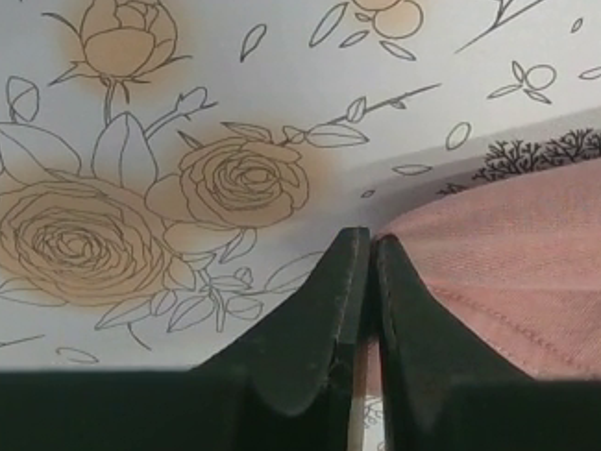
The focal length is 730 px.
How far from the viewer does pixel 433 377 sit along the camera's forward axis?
75 mm

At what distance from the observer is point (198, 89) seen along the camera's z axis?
134 millimetres

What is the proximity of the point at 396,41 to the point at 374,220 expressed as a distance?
0.046 metres

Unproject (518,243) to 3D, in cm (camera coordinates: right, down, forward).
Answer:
(4.5, 0.4, 14.8)

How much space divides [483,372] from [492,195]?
0.072m

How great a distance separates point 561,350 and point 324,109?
0.303ft

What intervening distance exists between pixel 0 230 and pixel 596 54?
0.418 ft

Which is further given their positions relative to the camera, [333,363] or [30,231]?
[30,231]

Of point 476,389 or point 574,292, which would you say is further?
point 574,292

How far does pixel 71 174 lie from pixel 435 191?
7.5cm

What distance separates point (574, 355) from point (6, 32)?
0.149 m

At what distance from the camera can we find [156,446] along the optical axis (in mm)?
33

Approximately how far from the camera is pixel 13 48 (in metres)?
0.129

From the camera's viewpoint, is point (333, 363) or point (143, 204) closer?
point (333, 363)

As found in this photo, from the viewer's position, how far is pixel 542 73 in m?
0.130

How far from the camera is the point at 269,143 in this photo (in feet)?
0.472

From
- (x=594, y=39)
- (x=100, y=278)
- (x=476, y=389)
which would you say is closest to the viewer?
(x=476, y=389)

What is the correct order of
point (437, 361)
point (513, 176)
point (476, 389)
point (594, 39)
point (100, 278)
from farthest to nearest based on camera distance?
point (100, 278)
point (513, 176)
point (594, 39)
point (437, 361)
point (476, 389)

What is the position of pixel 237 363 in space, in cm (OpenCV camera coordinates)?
(-0.7, 1.5, 8.3)

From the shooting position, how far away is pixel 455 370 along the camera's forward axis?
3.11 inches

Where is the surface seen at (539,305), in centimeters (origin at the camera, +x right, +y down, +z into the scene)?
(5.6, 1.9, 16.8)

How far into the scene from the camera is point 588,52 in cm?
12.6

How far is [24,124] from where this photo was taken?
0.462 ft
